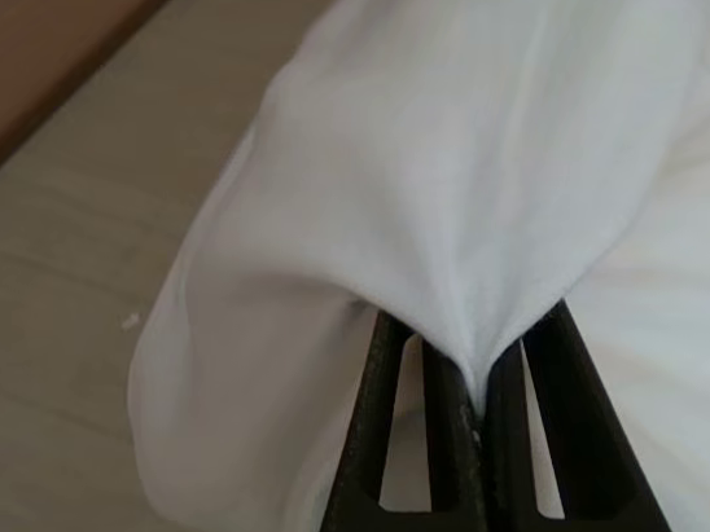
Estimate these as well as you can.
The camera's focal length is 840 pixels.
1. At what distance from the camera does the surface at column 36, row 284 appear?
121.6 centimetres
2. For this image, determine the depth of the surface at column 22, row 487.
102.5 centimetres
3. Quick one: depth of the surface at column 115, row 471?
103.7 centimetres
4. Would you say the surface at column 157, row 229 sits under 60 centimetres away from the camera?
no
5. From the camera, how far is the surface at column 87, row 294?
120.5 centimetres
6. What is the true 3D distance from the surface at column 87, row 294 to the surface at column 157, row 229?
15.0 centimetres
